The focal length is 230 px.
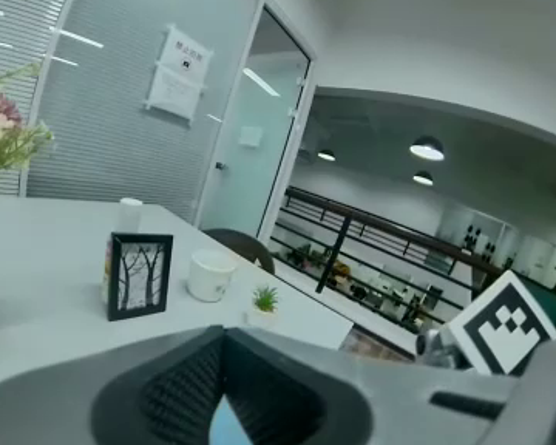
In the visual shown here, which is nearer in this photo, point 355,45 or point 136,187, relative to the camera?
point 136,187

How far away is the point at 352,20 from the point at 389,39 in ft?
1.58

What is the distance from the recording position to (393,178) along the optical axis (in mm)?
5325

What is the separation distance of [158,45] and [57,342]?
1.32m

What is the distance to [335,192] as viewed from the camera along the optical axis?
5.98m

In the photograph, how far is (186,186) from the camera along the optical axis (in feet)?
4.66

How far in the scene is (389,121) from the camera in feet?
14.56

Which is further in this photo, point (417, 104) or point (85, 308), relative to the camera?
point (417, 104)

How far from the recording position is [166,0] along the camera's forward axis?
80.9 centimetres

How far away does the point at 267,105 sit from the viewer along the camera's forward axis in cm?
224.2

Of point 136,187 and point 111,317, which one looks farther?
point 136,187

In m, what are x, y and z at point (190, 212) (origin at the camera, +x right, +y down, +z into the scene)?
(-0.604, -0.068, 1.536)

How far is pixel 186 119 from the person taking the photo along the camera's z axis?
122.3cm

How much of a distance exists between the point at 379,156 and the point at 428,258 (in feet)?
8.44

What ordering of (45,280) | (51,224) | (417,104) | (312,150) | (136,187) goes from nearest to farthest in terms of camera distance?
(45,280) < (51,224) < (136,187) < (417,104) < (312,150)

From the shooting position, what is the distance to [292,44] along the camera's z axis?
1809 mm

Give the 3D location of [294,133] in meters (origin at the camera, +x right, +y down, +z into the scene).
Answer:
(0.177, -0.863, 2.207)

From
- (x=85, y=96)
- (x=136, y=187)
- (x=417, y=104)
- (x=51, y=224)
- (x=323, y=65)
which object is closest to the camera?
(x=51, y=224)

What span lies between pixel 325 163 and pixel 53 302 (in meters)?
6.18

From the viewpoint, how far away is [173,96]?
42.87 inches

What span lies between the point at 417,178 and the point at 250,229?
14.364ft

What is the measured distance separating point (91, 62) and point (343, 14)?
100.45 inches

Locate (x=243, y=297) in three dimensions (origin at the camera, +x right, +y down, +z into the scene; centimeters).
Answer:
(-8.2, 18.7, 56.0)
